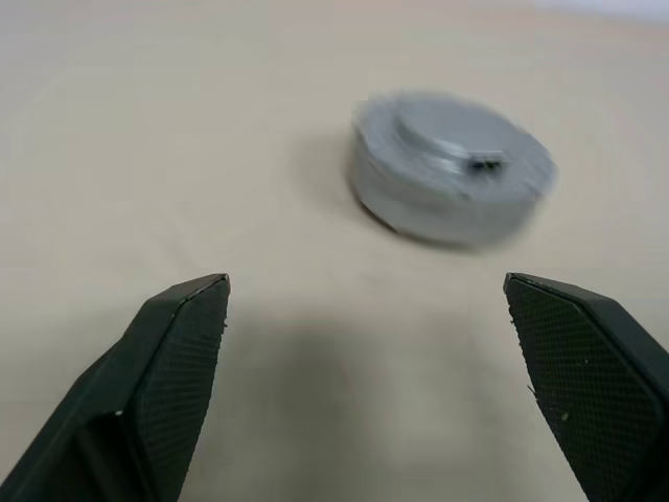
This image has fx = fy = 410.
From where the picture was taken, the surface at (384,147) is about 168mm away.
The surface at (502,196) and the surface at (562,427) differ in depth, and the closer of them is the surface at (562,427).
The distance from the camera to the surface at (526,294) is 92mm.
Seen from the camera, the surface at (353,191) lies at a depth of 196mm.
